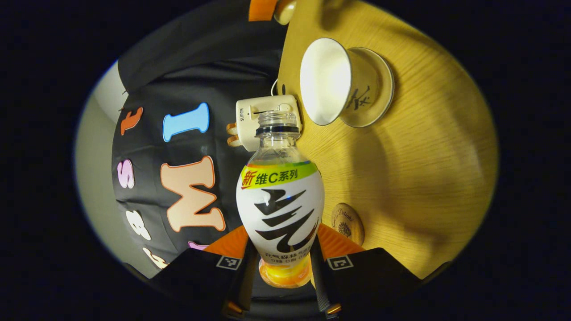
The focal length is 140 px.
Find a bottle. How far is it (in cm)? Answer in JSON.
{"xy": [280, 191], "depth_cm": 7.4}
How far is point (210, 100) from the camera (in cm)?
64.7
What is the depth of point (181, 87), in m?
0.605
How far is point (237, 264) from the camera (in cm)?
6.0
